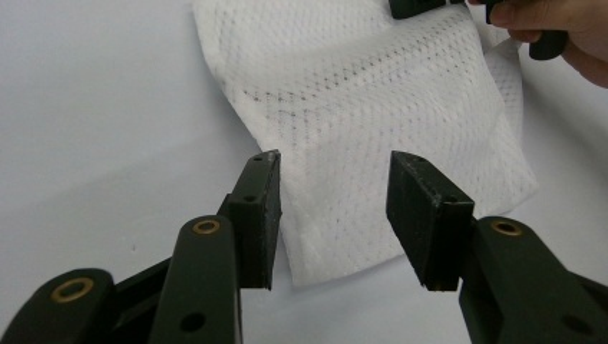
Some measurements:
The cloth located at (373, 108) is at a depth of 19.5 centimetres.
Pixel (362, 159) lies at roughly 18.2 centimetres from the camera.
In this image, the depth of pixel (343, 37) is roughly 22.4 centimetres.
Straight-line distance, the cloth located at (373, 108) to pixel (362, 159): 3.7 centimetres.
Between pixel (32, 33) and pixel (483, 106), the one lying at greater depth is pixel (483, 106).
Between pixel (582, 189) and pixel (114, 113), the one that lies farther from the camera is pixel (582, 189).
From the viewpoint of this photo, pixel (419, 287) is 17.2 centimetres away.
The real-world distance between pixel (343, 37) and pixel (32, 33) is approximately 18.0 centimetres.
